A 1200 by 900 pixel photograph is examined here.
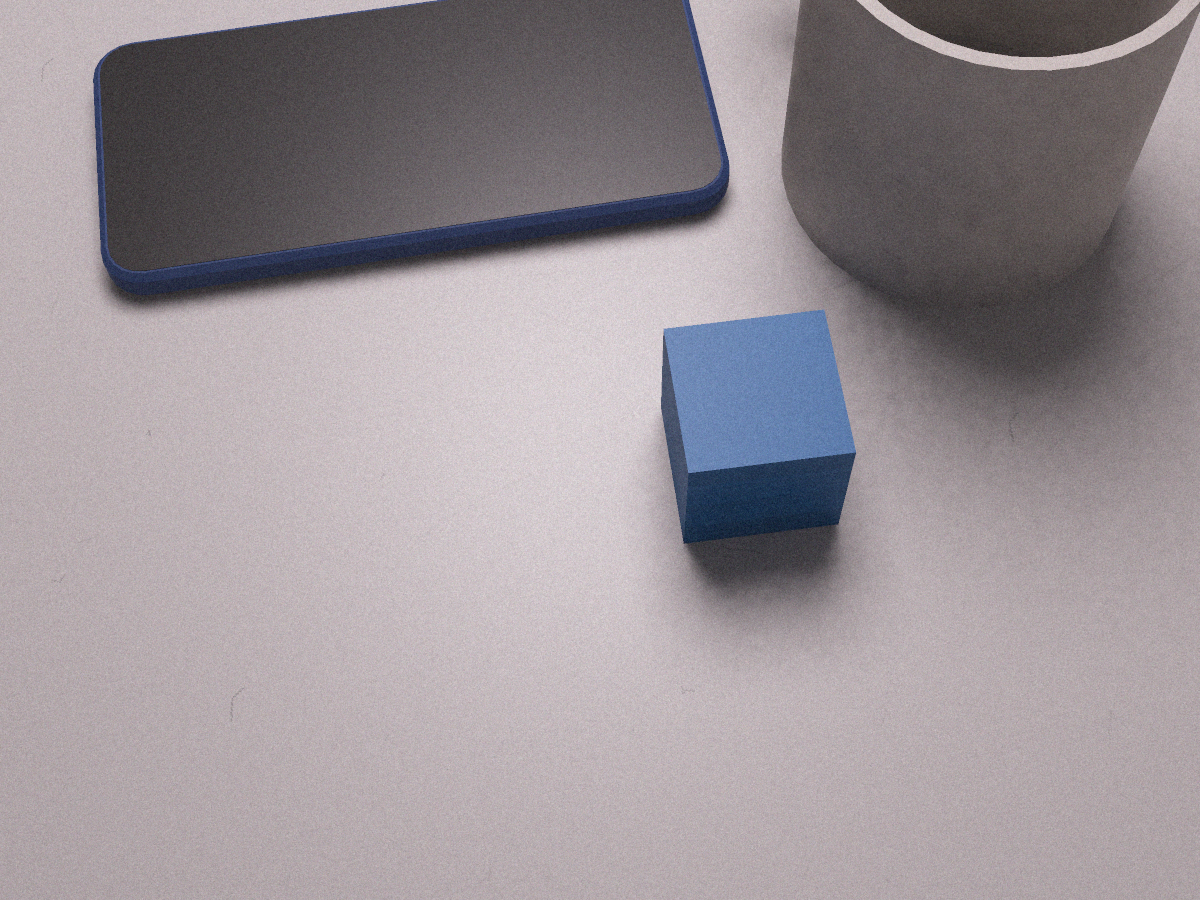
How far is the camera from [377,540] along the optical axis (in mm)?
366

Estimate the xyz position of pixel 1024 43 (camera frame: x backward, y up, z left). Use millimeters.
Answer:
(-415, 95, -100)

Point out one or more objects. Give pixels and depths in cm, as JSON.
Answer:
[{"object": "block", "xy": [755, 426], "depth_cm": 34.0}]

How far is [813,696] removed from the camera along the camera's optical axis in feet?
1.145

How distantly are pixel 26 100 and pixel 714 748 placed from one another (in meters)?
0.226

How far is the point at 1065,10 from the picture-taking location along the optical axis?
0.398 metres

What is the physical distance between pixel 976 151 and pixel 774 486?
2.97 inches

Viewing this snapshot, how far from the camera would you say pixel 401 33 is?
0.418m

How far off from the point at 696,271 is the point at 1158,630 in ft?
0.410

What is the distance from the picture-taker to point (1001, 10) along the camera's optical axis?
40.9 centimetres

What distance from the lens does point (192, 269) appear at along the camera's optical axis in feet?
1.275

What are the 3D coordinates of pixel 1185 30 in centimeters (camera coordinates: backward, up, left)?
(-33.0, 7.8, -10.9)

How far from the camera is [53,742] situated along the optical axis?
34.7 centimetres

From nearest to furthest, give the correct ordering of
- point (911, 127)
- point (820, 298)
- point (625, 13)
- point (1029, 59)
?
point (1029, 59) < point (911, 127) < point (820, 298) < point (625, 13)

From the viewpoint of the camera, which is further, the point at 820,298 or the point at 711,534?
the point at 820,298

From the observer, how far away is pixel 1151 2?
368 millimetres

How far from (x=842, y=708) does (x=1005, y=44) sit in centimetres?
17.0

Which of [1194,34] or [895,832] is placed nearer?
[895,832]
